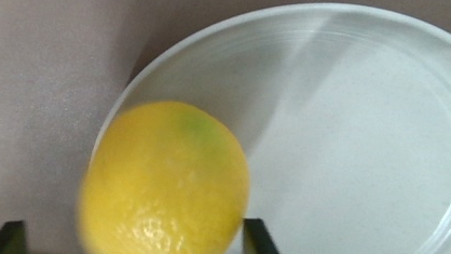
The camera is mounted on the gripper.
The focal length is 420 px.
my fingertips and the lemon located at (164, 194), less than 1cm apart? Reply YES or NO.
NO

